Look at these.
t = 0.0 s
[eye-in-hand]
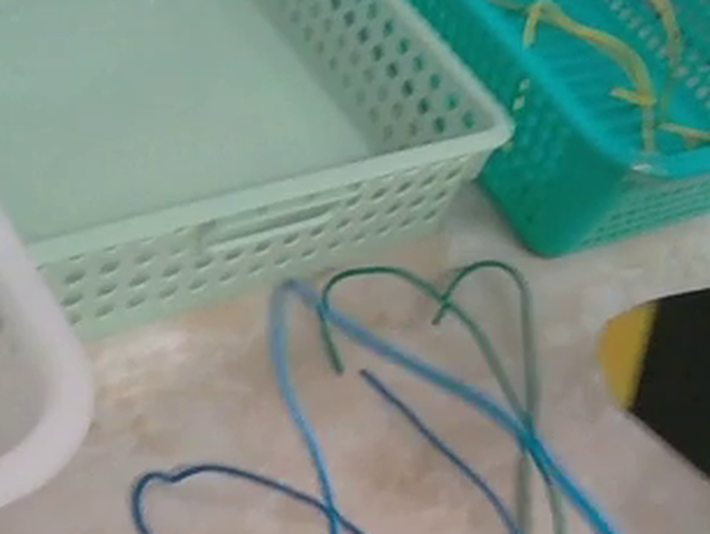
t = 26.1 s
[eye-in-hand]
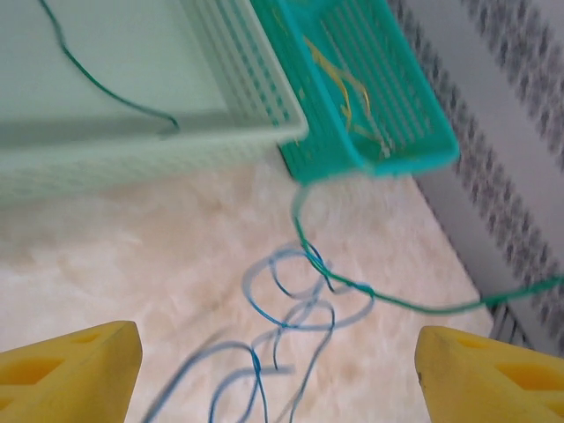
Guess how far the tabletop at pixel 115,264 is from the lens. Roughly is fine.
250 mm
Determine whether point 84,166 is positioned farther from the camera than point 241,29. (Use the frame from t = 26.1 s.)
no
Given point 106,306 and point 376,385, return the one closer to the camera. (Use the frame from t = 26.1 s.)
point 106,306
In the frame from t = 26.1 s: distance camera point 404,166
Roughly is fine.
346 mm
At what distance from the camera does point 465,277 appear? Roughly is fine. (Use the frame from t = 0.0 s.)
487 mm
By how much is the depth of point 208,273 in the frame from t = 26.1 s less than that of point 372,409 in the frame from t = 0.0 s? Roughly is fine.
123 mm
